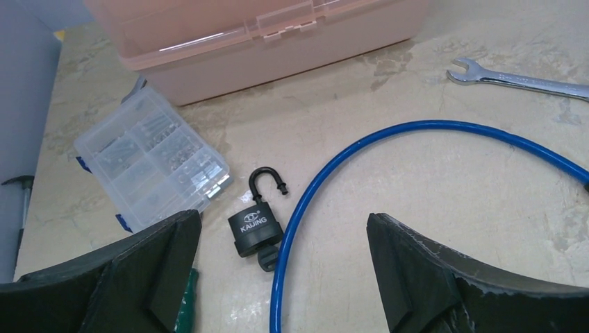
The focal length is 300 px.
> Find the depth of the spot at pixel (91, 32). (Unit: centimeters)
Approximately 57.8 cm.
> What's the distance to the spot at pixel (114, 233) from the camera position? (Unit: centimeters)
39.5 cm from the camera.
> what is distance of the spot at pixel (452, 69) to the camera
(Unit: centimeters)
43.5 cm from the camera.
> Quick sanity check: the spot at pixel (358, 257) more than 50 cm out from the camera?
Nope.
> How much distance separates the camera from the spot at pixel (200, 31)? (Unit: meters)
Close to 0.351 m.
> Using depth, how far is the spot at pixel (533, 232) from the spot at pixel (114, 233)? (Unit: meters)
About 0.514 m, straight-line.
